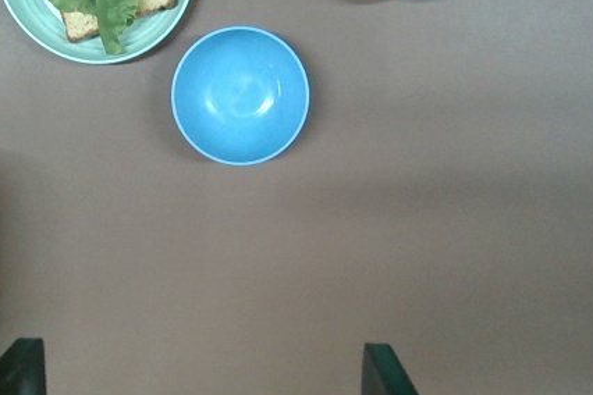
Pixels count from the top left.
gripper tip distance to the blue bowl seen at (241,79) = 43.0 centimeters.
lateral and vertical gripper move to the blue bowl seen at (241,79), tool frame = Right: 1.3 centimeters, up: 11.9 centimeters.
